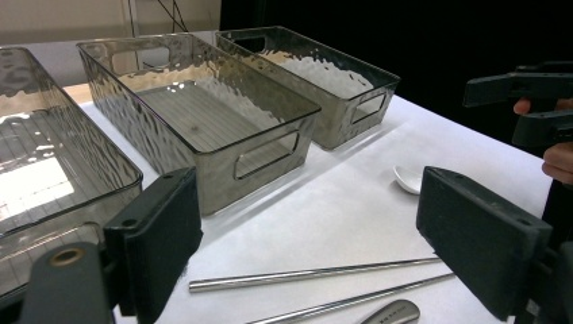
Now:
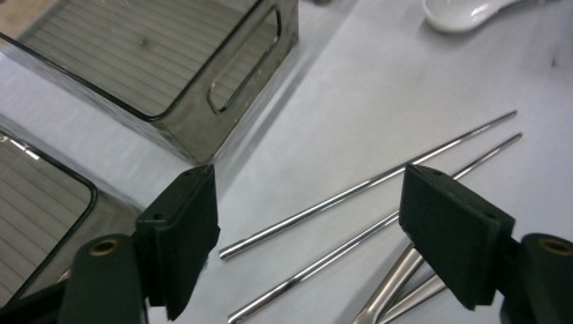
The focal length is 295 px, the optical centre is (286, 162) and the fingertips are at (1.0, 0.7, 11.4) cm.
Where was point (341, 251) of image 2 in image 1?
[294, 317]
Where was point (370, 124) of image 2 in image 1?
[342, 232]
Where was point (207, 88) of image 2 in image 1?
[238, 156]
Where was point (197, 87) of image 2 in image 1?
[234, 149]
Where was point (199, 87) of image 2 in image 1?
[235, 150]
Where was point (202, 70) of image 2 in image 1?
[242, 140]
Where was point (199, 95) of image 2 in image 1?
[232, 156]
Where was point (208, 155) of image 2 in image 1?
[211, 210]
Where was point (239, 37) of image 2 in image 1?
[270, 135]
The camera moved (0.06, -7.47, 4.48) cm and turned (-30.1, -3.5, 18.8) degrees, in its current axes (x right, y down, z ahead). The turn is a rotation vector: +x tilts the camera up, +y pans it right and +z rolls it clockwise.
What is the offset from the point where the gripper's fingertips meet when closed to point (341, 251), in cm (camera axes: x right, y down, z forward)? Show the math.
Match in image 1: (294, 317)
Lens distortion: small
With the camera's turn undone = (294, 317) rotated by (30.1, 3.5, -18.8) degrees = (331, 140)
Parallax in y = 140 - 251 = -111 px
Pixels from centre = 140 - 162 = -22 px
Depth = (focal length × move down - pixels from centre × move ahead) / parallax = (295 × (-7.47) - (-22) × 4.48) / (-111) = (-2203.65 - (-98.56)) / (-111) = -2105.09 / (-111) = 19.0 cm
Right of the camera = (x - centre x) × depth / focal length = (341 - 286) × 19.0 / 295 = 3.5 cm
Down from the camera = (y - centre y) × depth / focal length = (251 - 162) × 19.0 / 295 = 5.7 cm
From the fingertips = (right, down, depth) - fingertips = (3.5, 5.7, 19.0) - (1.0, 0.7, 11.4) = (2.5, 5.0, 7.6) cm
Is that point where the fingertips would close? no
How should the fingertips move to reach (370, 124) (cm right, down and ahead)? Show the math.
Match in image 1: (342, 232)
Lens distortion: small
With the camera's turn undone = (342, 232) rotated by (30.1, 3.5, -18.8) degrees = (357, 49)
Parallax in y = 49 - 124 = -75 px
Pixels from centre = 49 - 162 = -113 px
Depth = (focal length × move down - pixels from centre × move ahead) / parallax = (295 × (-7.47) - (-113) × 4.48) / (-75) = (-2203.65 - (-506.24)) / (-75) = -1697.41 / (-75) = 22.6 cm
Right of the camera = (x - centre x) × depth / focal length = (370 - 286) × 22.6 / 295 = 6.4 cm
Down from the camera = (y - centre y) × depth / focal length = (124 - 162) × 22.6 / 295 = -2.9 cm
From the fingertips = (right, down, depth) - fingertips = (6.4, -2.9, 22.6) - (1.0, 0.7, 11.4) = (5.4, -3.6, 11.2) cm
Is that point where the fingertips would close? no
